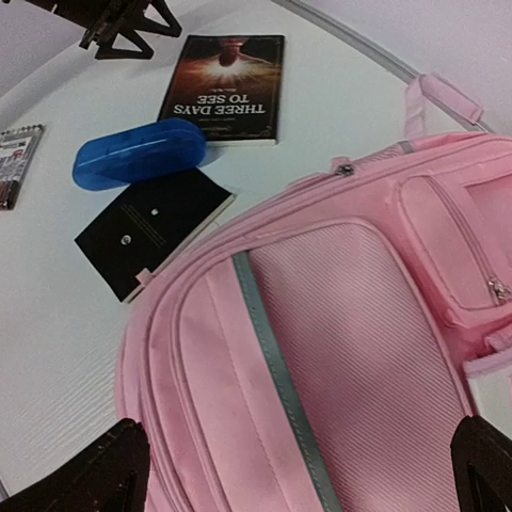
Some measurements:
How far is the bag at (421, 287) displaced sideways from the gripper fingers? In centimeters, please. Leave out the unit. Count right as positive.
6.9
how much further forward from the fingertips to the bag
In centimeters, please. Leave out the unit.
12.1
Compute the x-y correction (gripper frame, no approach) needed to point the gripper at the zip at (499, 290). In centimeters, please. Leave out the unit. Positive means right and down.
11.9, 2.2
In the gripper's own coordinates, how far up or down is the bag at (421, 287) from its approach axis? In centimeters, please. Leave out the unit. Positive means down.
2.4
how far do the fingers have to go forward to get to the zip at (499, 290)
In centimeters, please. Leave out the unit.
11.3
